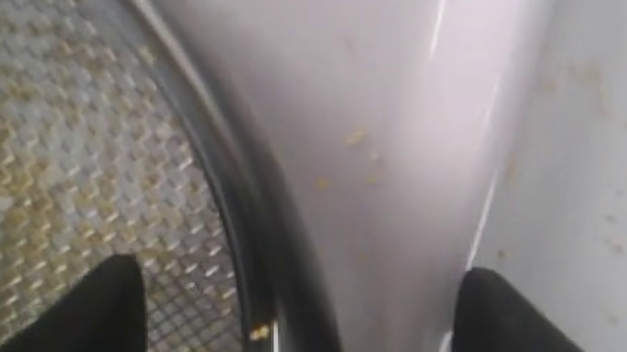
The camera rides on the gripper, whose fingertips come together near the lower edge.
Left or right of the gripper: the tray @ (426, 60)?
Right
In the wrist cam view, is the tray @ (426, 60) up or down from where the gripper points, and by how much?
Up 0.04 metres
